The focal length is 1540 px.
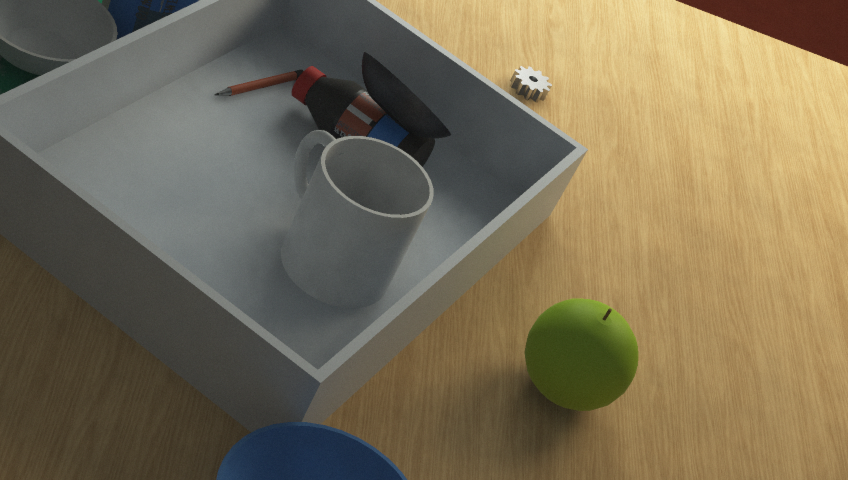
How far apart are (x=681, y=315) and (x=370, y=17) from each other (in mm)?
362

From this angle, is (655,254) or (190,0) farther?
(655,254)

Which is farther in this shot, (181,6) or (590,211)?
(590,211)

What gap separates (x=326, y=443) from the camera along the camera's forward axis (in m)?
0.977

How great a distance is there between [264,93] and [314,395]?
1.271 ft

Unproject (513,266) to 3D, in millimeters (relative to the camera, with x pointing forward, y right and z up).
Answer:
(1234, 72, -21)

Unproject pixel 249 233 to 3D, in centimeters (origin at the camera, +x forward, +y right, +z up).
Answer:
(113.8, -12.9, 0.5)

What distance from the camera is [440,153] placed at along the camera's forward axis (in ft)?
4.276

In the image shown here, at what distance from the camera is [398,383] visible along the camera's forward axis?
42.81 inches

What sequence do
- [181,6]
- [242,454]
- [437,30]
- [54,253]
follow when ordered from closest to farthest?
1. [242,454]
2. [54,253]
3. [181,6]
4. [437,30]

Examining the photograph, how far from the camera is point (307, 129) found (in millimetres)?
1258

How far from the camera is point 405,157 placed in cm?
112.3

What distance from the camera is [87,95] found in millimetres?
1125

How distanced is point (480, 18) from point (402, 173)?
0.412 metres

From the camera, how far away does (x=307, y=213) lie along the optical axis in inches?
43.00

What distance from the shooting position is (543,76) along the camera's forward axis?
4.723ft
